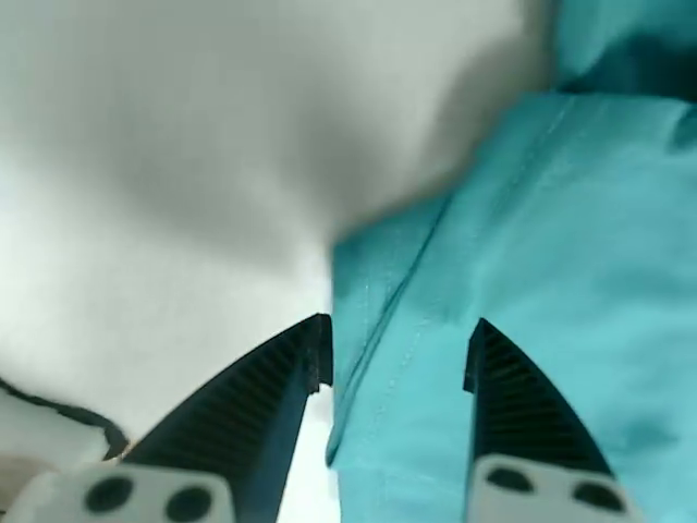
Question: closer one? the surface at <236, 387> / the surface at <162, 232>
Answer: The surface at <236, 387>.

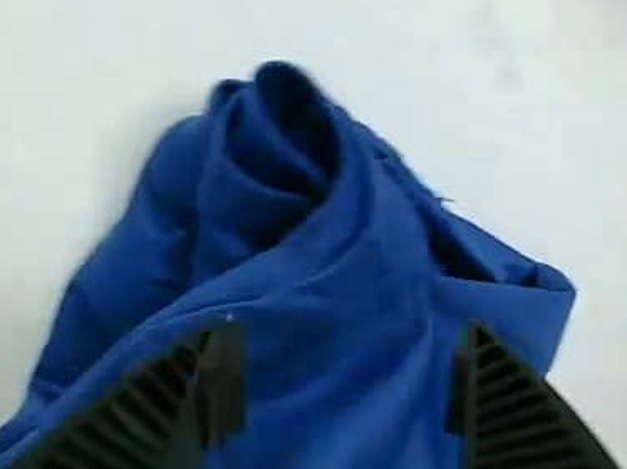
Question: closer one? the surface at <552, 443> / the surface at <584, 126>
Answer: The surface at <552, 443>.

